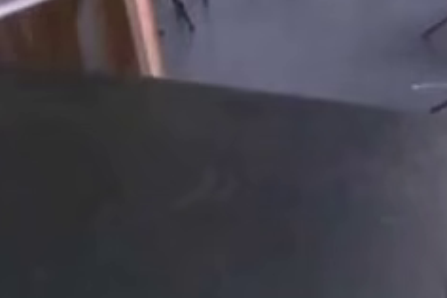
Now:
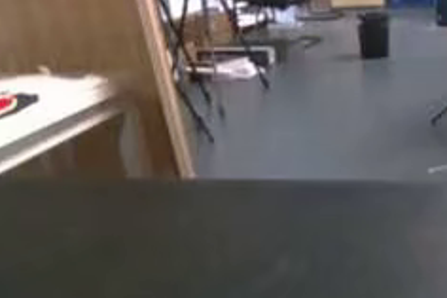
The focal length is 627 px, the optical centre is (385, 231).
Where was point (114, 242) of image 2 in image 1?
[29, 137]
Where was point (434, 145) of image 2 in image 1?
[422, 60]
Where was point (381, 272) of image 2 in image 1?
[311, 204]
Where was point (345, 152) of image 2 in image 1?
[329, 57]
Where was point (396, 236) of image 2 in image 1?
[336, 165]
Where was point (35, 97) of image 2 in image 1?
out of view
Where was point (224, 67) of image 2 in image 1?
out of view
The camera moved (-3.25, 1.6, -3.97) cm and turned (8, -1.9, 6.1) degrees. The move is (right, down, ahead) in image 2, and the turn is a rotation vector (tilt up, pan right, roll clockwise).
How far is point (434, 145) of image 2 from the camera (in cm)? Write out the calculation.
In image 1: (422, 60)
Lens distortion: small
Corrected for the turn = (422, 60) rotated by (-8, 1.9, -6.1) degrees = (428, 147)
Disparity in x = 428 - 434 = -6 px, too small to triangulate
Depth by eye ~ 313.6 cm
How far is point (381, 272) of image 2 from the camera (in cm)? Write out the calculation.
In image 1: (311, 204)
Lens distortion: small
Corrected for the turn = (311, 204) rotated by (-8, 1.9, -6.1) degrees = (334, 298)
Disparity in x = 334 - 381 = -47 px
Pixels from centre = 334 - 385 = -51 px
Depth = (focal length * move right - pixels from centre * move ahead) / disparity = (627 * (-3.25) - (-51) * (-3.97)) / (-47) = (-2037.75 - 202.47) / (-47) = -2240.22 / (-47) = 47.7 cm
